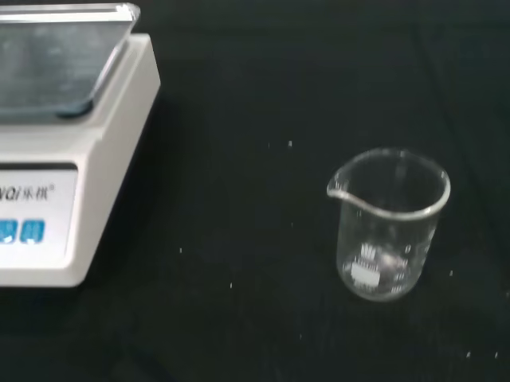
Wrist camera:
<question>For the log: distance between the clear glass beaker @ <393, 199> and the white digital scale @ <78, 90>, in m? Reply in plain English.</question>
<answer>I'd say 0.214 metres.</answer>
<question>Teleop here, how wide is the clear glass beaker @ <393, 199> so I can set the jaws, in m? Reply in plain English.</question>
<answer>I'd put it at 0.049 metres.</answer>
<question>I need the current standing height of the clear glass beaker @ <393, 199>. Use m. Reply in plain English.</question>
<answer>It stands 0.076 metres high.</answer>
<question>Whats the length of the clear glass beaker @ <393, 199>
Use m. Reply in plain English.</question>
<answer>It measures roughly 0.087 metres.</answer>
